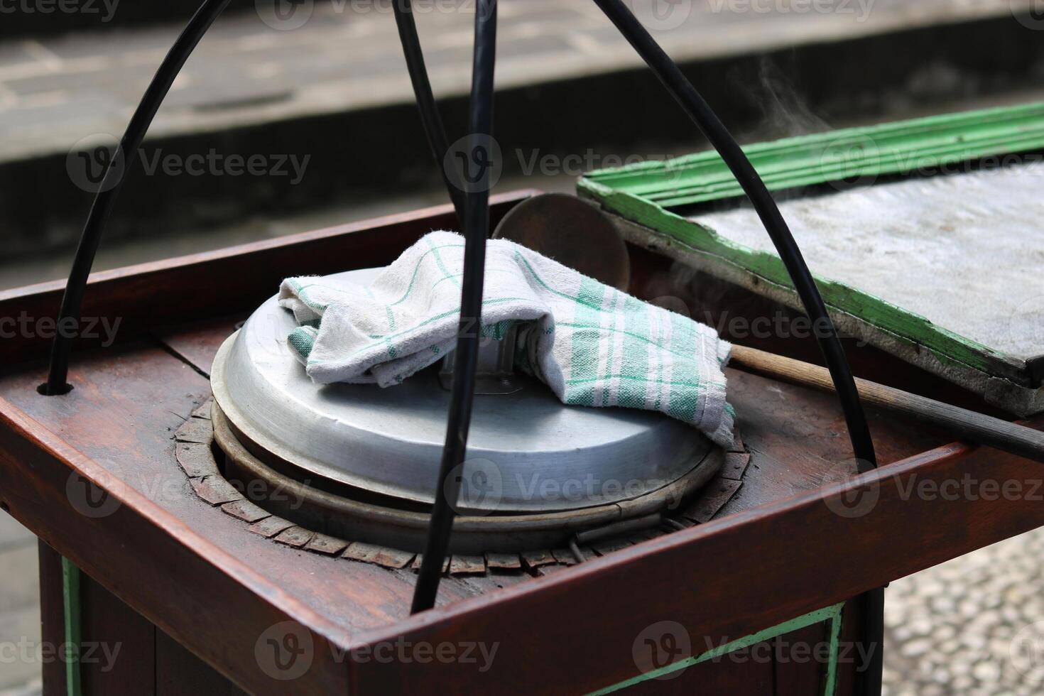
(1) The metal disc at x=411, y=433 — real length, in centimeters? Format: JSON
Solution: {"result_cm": 32.8}
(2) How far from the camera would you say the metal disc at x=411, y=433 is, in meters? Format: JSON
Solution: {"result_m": 1.251}
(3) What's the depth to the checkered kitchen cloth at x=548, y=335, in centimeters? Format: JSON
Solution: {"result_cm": 132.5}
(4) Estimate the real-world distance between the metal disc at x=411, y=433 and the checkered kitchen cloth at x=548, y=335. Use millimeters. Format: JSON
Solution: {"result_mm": 136}
